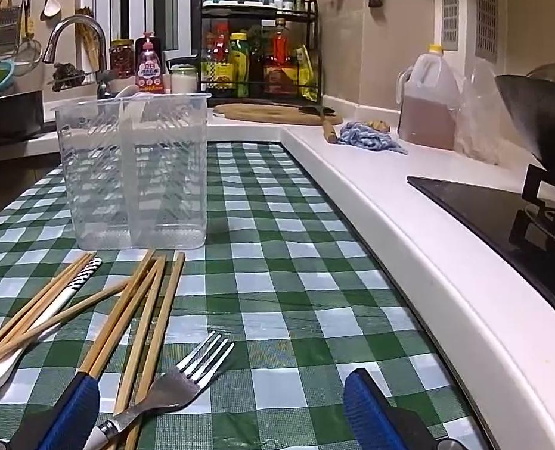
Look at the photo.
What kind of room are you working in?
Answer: I'm working in a kitchen.
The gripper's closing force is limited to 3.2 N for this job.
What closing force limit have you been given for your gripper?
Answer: My gripper's closing force is limited to 3.2 N.
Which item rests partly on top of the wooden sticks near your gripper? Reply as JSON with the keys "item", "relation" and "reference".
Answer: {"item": "fork", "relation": "on", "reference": "wooden sticks"}
Which is the far one, pixel (379, 189) or the fork at (173, 391)? Answer in a sentence.
Answer: Out of pixel (379, 189) and the fork at (173, 391), the one further from the camera is pixel (379, 189).
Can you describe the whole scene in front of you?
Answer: A green and white checkered cloth holds several wooden chopsticks, a metal fork and a clear plastic container. A white counter runs along the right side with a black cooktop, a wok and a plastic jug on it. At the back there is a faucet and a black rack filled with bottles.
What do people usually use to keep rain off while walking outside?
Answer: An umbrella
